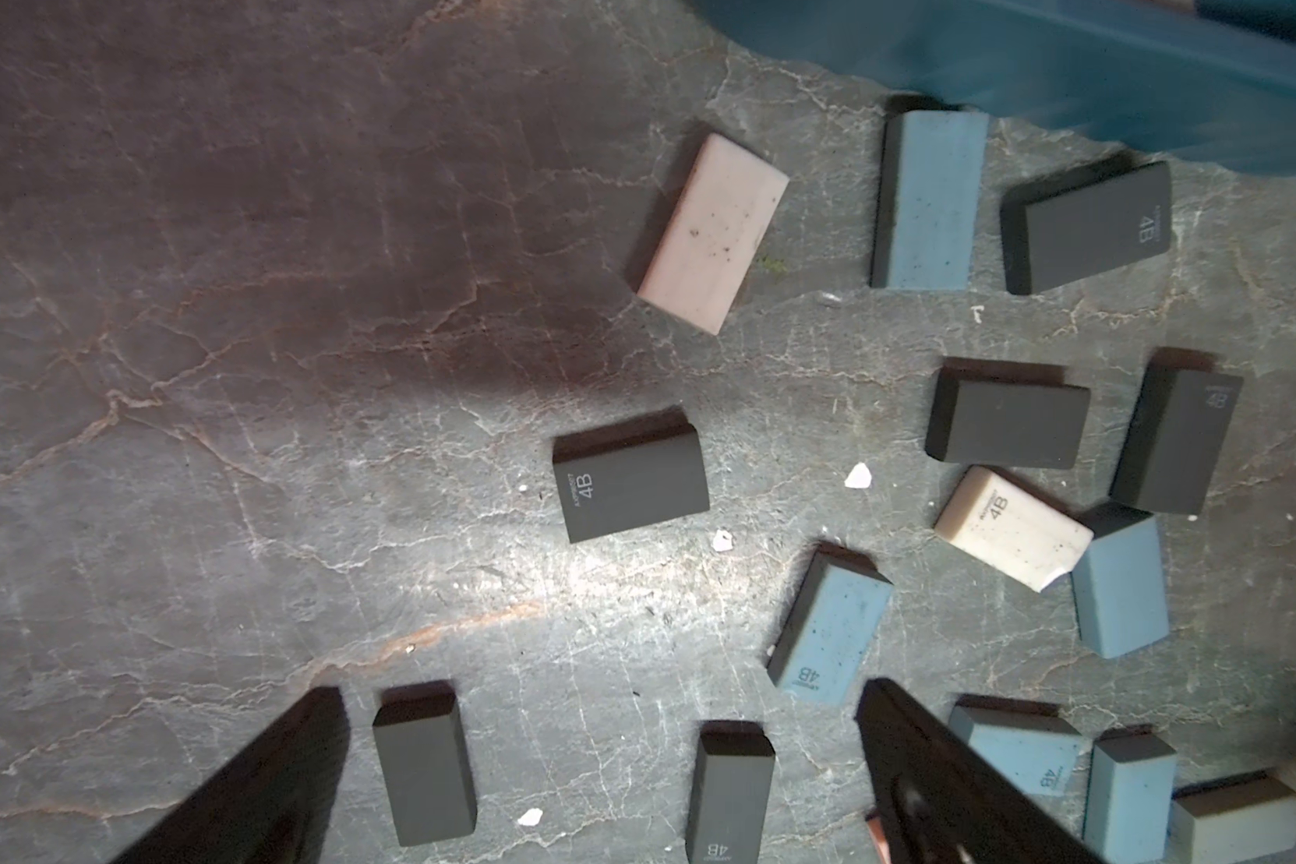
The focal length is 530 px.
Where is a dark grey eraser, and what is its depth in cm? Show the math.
Location: (734, 757)
Endpoints: (691, 794), (766, 805)
Apparent size = √((766 - 691)² + (805 - 794)²) = 76 px
Real size ≈ 2.7 cm
Distance from the camera = focal length × real size / apparent size = 530 × 2.7 / 76 = 18.8 cm
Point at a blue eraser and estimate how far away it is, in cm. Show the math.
Location: (937, 140)
Endpoints: (879, 195), (977, 205)
Apparent size = √((977 - 879)² + (205 - 195)²) = 99 px
Real size ≈ 2.7 cm
Distance from the camera = focal length × real size / apparent size = 530 × 2.7 / 99 = 14.5 cm
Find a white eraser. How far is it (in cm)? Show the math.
Location: (999, 523)
Endpoints: (952, 496), (1074, 566)
Apparent size = √((1074 - 952)² + (566 - 496)²) = 141 px
Real size ≈ 4.8 cm
Distance from the camera = focal length × real size / apparent size = 530 × 4.8 / 141 = 18.0 cm
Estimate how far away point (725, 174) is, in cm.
14.0
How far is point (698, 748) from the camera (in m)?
0.185
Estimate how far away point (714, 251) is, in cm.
14.4
